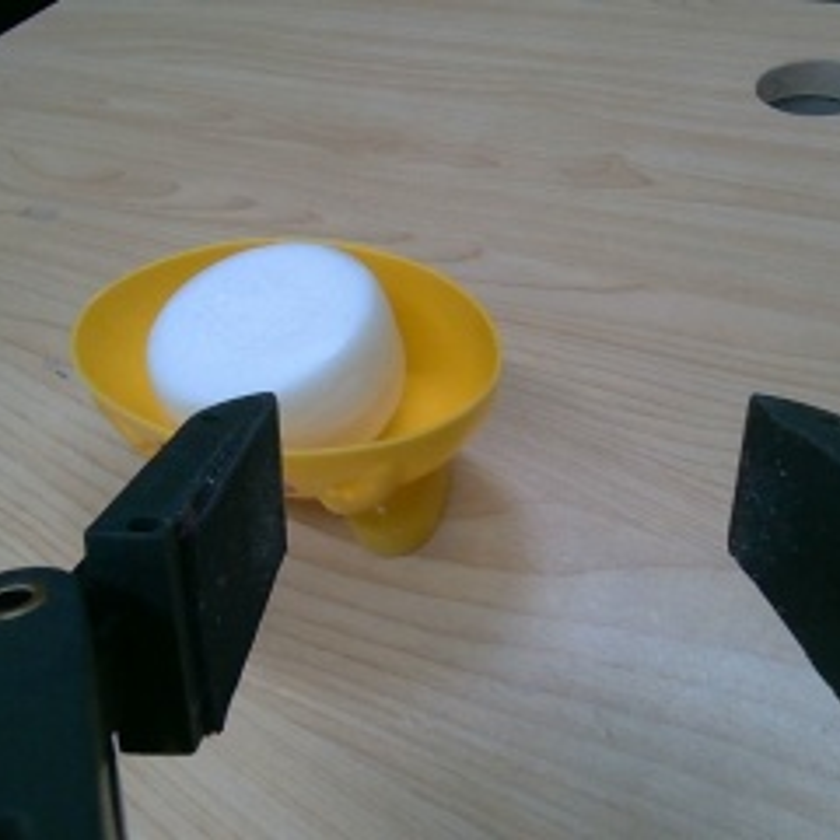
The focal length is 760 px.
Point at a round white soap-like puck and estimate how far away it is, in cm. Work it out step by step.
Pixel: (274, 323)
Edges: (148, 344), (400, 344)
Size in pixels = 400 − 148 = 252 px
Physical size ≈ 6.5 cm
Distance from the camera = focal length × physical size / size in pixels = 760 × 6.5 / 252 = 19.6 cm
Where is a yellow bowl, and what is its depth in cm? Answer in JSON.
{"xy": [379, 481], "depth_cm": 17.8}
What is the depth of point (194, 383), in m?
0.184
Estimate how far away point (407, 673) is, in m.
0.193
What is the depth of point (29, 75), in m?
0.486
